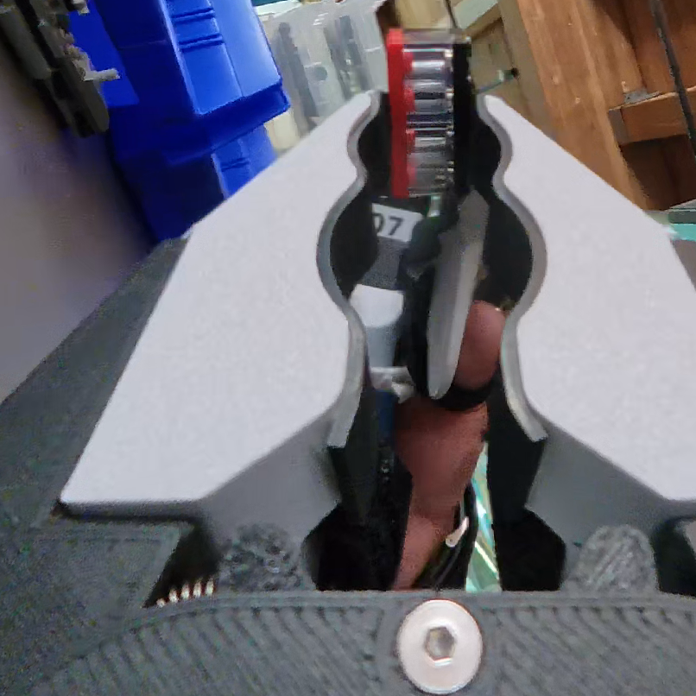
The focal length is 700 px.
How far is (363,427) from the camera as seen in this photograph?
0.084m

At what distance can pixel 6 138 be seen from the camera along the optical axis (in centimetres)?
21.4

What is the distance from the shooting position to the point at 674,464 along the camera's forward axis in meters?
0.068

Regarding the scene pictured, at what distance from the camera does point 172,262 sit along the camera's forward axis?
0.095 meters

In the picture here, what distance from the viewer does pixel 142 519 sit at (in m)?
0.072

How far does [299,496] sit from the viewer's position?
0.250ft
